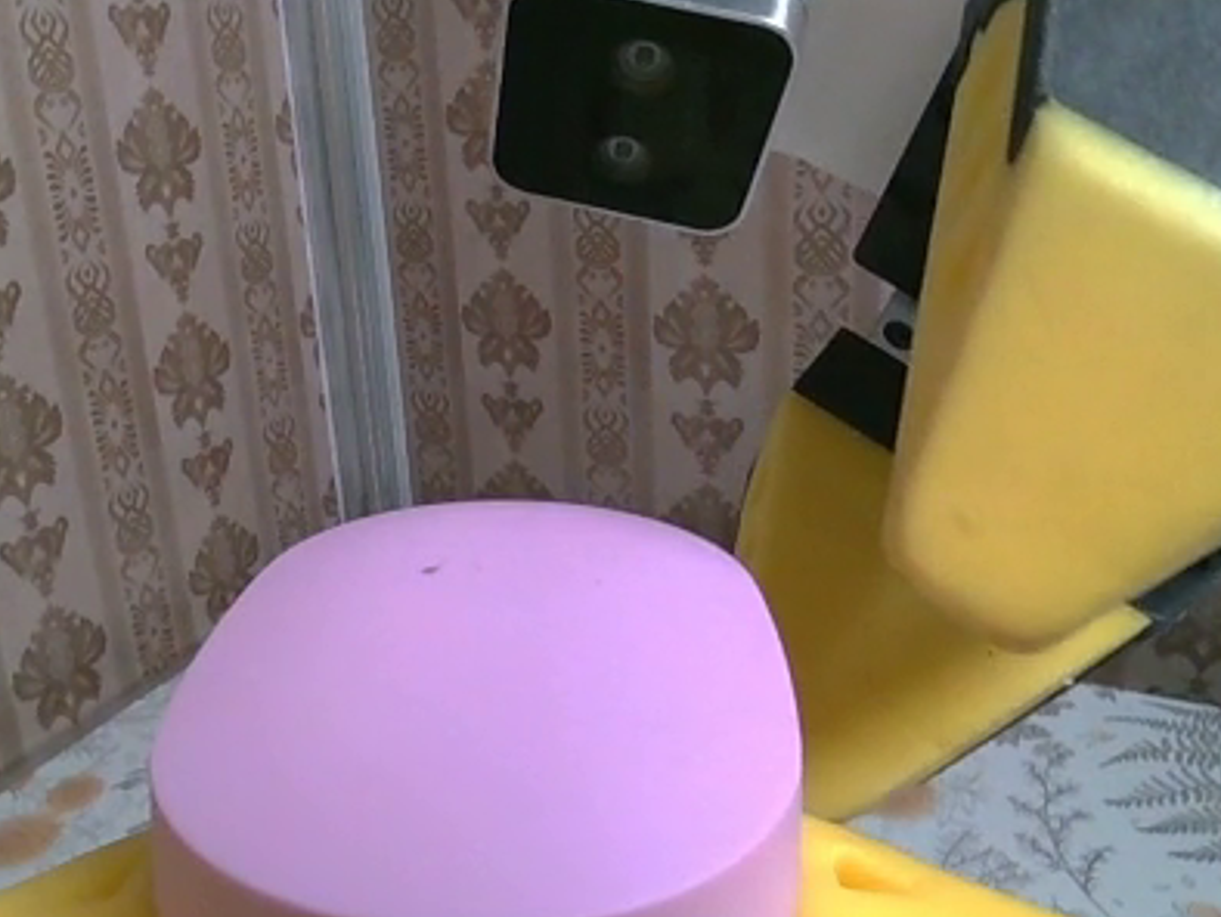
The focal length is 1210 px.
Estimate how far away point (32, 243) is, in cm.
64.6
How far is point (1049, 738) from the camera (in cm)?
58.1
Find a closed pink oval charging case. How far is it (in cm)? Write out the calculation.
Location: (475, 785)
Edge pixels: (153, 844), (801, 844)
Size in pixels = 801 - 153 = 648 px
Real size ≈ 3.7 cm
Depth = focal length × real size / size in pixels = 1210 × 3.7 / 648 = 6.9 cm
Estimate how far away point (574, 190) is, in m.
0.193
